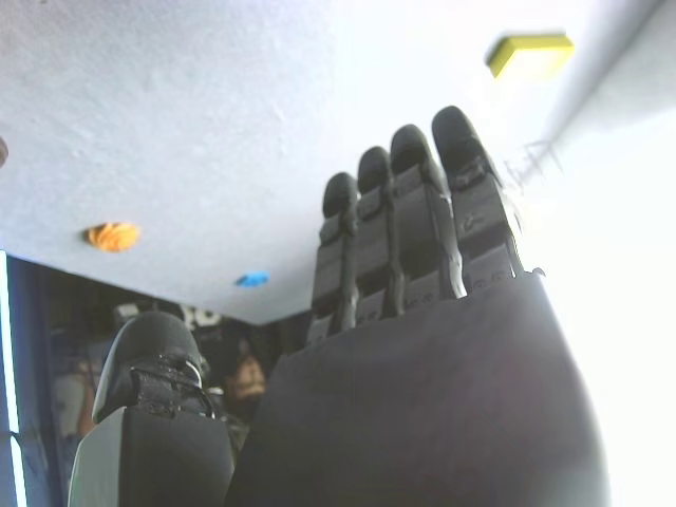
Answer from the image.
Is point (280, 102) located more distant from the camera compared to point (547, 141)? No.
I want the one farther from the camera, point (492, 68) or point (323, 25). I think point (492, 68).
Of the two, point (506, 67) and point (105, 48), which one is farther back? Point (506, 67), by depth.
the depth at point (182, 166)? Looks like 0.29 m.
